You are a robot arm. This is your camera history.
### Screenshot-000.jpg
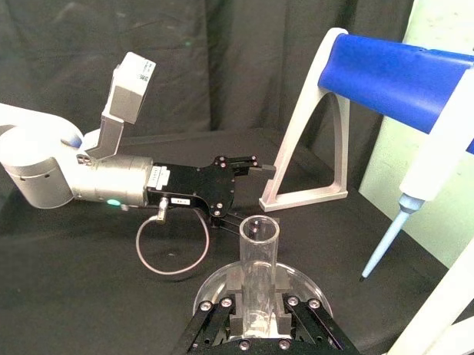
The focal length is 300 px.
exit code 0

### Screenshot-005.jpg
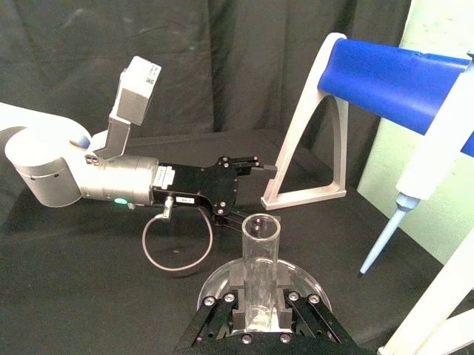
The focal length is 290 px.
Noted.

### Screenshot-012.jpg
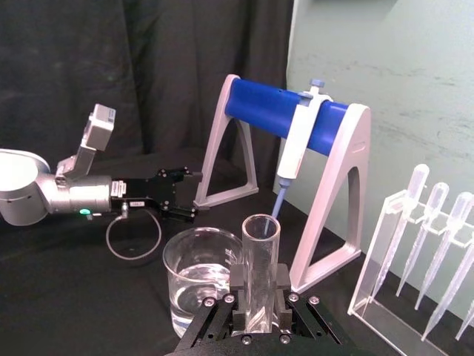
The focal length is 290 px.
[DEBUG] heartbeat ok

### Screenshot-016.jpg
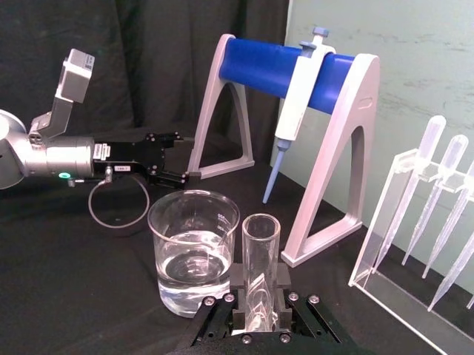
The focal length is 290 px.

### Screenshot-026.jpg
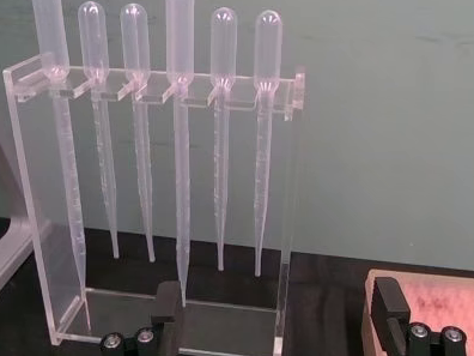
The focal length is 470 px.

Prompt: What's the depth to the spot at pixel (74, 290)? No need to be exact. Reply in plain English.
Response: About 333 mm from the camera.

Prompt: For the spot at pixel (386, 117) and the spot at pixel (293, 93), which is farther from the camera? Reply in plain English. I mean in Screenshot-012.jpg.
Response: The spot at pixel (386, 117).

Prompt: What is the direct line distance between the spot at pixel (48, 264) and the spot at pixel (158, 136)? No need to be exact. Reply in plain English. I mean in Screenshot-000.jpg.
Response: That's roughly 424 mm.

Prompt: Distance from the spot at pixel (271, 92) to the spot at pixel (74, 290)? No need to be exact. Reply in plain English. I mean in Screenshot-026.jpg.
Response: That's roughly 201 mm.

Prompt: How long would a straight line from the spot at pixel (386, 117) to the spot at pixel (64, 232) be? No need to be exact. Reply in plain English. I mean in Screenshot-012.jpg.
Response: approx 769 mm

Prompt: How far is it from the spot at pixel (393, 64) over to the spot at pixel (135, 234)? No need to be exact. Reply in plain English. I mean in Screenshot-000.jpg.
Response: Just about 386 mm.

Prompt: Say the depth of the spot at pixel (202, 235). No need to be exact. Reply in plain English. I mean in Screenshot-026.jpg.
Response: About 793 mm.

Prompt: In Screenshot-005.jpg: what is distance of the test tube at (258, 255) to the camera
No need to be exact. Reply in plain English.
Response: Around 130 mm.

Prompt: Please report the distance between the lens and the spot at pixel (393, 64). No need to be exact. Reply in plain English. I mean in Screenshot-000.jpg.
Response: Roughly 308 mm.

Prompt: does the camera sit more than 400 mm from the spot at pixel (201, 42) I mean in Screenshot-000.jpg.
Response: yes

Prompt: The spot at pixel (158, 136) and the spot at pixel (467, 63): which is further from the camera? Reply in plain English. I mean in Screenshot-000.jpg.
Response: the spot at pixel (158, 136)

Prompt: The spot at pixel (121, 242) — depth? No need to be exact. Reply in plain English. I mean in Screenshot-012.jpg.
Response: Depth: 517 mm.

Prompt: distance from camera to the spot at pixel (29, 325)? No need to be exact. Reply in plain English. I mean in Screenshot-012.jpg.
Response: About 372 mm.

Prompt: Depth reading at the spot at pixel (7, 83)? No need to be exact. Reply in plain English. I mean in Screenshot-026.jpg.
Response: Maybe 240 mm.

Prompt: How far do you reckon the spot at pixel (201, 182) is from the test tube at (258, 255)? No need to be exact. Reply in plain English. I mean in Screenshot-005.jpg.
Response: It's about 219 mm.

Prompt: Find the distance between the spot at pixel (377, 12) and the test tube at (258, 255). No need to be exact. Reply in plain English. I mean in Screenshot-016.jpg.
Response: It comes to 769 mm.

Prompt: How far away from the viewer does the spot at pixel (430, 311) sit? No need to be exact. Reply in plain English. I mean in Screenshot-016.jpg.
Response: It's about 350 mm away.

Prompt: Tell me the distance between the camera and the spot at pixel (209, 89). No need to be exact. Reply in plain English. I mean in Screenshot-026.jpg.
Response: About 244 mm.

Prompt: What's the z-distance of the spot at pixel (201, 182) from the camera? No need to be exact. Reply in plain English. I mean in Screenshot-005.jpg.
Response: Maybe 340 mm.

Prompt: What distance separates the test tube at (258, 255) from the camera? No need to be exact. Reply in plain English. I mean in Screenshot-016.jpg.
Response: Its depth is about 130 mm.

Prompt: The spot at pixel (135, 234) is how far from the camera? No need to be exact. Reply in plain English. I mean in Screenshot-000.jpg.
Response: Depth: 433 mm.

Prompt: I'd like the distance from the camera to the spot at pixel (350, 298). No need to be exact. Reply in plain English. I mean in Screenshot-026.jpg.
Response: That's 367 mm.

